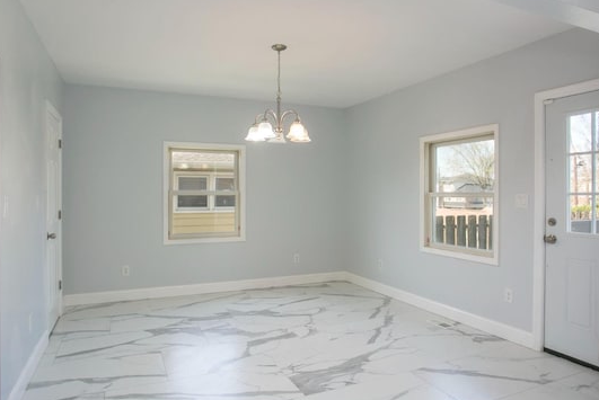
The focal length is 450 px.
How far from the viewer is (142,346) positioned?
3.73 m

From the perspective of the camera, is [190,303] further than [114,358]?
Yes

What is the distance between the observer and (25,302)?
9.93 feet

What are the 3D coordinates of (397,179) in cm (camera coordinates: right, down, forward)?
(117, -24, 530)

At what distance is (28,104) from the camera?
10.3 feet

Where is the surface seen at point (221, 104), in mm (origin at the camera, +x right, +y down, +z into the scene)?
(-994, -1228, 5729)

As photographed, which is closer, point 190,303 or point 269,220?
point 190,303

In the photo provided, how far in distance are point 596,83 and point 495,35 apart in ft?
2.63

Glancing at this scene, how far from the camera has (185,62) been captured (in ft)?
13.9

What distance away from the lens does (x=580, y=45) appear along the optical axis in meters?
3.24

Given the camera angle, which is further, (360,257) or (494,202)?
(360,257)

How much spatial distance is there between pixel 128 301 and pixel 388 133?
3.69 metres

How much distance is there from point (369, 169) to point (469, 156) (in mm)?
1635

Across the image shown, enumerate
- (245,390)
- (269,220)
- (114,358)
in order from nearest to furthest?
(245,390) → (114,358) → (269,220)

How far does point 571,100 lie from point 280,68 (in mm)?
2541

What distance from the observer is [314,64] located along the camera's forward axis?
4278 mm

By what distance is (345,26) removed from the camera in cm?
331

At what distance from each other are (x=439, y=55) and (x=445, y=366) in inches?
103

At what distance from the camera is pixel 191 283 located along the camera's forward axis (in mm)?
5599

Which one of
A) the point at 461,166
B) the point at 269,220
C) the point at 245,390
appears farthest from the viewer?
the point at 269,220

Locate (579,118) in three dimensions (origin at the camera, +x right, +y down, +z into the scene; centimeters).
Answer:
(211, -61, 332)

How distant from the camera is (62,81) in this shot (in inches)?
194

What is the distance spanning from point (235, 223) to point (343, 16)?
11.3ft
